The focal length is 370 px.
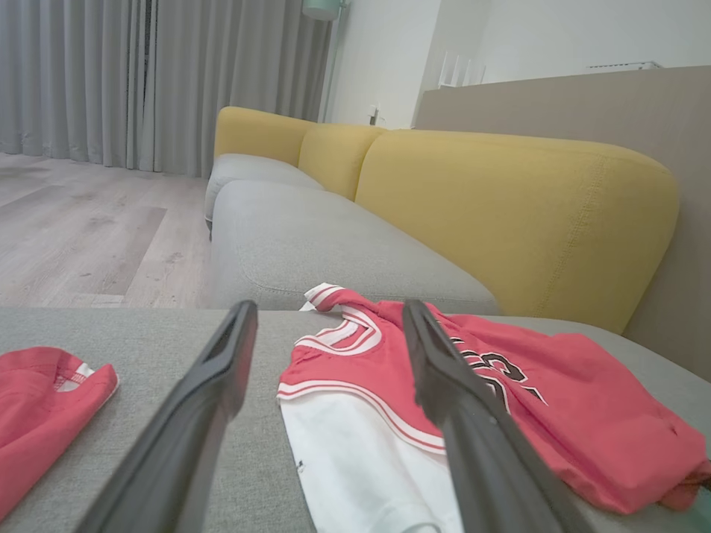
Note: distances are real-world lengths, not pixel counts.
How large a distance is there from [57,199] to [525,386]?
2367 millimetres

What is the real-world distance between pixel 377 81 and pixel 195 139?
1.79 metres

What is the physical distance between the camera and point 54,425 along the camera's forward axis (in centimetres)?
17.7

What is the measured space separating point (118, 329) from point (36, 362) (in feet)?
0.37

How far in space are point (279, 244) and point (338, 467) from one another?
55.5 centimetres

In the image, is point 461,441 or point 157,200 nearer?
point 461,441

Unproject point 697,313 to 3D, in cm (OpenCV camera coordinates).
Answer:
(71.3, 9.8, 78.3)

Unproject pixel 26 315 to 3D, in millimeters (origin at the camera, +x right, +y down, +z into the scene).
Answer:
(-316, 47, 318)

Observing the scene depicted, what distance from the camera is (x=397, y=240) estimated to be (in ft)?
3.15

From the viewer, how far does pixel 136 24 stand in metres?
2.77

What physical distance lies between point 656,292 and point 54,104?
12.692 feet

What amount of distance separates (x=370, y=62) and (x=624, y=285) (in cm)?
219.6

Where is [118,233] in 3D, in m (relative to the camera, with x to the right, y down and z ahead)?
(-1.063, -0.150, 1.560)

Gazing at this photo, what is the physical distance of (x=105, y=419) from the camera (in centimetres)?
21.1

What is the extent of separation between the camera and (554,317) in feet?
2.55

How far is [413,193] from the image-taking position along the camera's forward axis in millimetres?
1235

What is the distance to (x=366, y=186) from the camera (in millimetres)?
1607

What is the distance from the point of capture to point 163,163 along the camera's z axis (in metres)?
3.17

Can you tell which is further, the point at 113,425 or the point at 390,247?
the point at 390,247

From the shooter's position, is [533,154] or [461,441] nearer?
[461,441]

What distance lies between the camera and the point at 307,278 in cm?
62.2

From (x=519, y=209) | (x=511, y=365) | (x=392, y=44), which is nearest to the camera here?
(x=511, y=365)

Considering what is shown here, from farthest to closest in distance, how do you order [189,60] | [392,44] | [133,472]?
[189,60]
[392,44]
[133,472]
